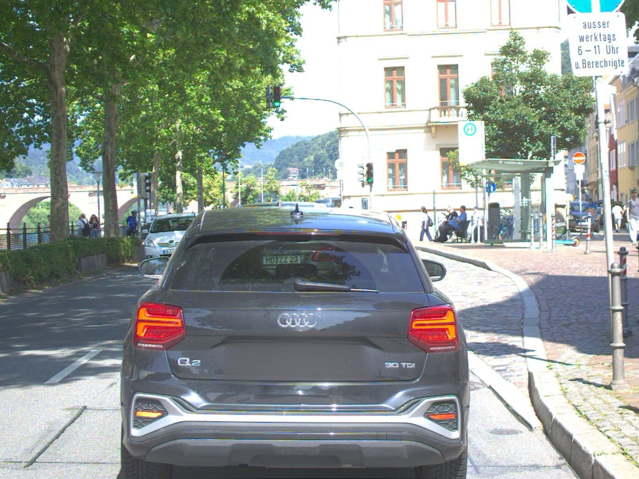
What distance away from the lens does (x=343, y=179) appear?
225ft

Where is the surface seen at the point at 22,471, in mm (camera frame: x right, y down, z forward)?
(-1706, 1326, 7867)

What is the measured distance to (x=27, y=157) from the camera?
4900cm

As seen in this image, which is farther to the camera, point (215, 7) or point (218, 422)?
point (215, 7)

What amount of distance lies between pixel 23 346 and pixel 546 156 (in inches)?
1191

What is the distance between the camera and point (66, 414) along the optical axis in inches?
393

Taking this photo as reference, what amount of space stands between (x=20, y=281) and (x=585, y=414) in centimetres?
2077

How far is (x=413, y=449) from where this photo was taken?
6.33 metres

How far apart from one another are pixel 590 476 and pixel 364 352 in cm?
203

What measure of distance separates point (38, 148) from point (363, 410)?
142 ft

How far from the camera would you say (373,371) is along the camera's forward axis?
633 centimetres

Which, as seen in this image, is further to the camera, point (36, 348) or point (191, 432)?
point (36, 348)

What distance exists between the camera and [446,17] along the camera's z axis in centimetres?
6853

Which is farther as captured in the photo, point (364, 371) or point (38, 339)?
point (38, 339)

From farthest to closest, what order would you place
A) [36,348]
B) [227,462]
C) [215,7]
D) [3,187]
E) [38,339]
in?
1. [3,187]
2. [215,7]
3. [38,339]
4. [36,348]
5. [227,462]

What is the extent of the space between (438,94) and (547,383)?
58.9 m

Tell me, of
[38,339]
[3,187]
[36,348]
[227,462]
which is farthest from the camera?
[3,187]

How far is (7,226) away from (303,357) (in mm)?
39925

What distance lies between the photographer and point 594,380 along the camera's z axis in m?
10.3

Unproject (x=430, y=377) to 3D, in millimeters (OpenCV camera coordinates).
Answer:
(523, 649, 6473)

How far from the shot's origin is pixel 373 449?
6356 millimetres

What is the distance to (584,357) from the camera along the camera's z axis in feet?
41.7

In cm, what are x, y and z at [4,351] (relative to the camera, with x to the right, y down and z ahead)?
(-353, 124, 1530)
